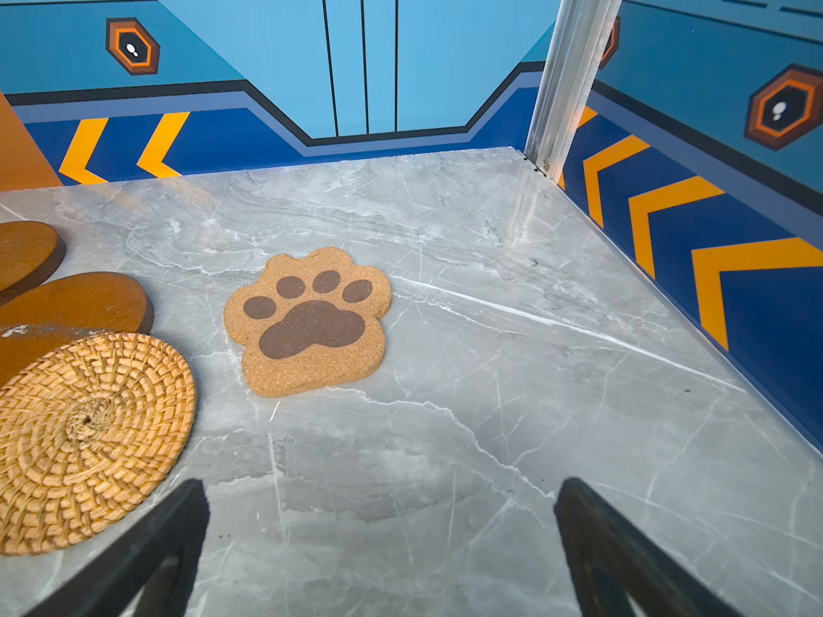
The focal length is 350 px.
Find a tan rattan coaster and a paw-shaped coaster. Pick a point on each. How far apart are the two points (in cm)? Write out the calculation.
Tan rattan coaster: at (74, 442), depth ≈ 18.1 cm
Paw-shaped coaster: at (303, 318), depth ≈ 23.7 cm
Offset across the image ≈ 12.1 cm
Depth offset = 23.7 − 18.1 = 5.6 cm
Total distance = √(offset across the image² + depth offset²) = √(12.1² + 5.6²) = 13.3 cm
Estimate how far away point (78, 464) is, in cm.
17.5
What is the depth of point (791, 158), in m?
0.229
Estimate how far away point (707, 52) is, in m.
0.271
